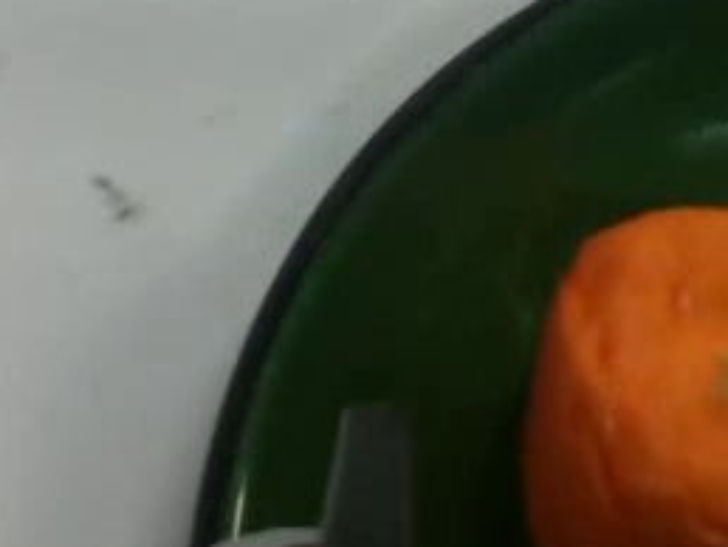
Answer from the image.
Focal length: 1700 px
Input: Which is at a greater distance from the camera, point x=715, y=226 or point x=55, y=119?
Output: point x=55, y=119
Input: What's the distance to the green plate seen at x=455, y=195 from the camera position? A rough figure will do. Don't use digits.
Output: twenty-six centimetres
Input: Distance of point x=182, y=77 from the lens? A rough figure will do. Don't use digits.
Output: thirty centimetres
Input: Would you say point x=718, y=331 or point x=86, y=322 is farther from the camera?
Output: point x=86, y=322
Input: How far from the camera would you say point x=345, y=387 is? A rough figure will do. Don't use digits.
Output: twenty-five centimetres
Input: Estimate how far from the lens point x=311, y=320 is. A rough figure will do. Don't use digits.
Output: twenty-five centimetres
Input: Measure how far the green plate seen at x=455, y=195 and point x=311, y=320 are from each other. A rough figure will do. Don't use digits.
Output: three centimetres
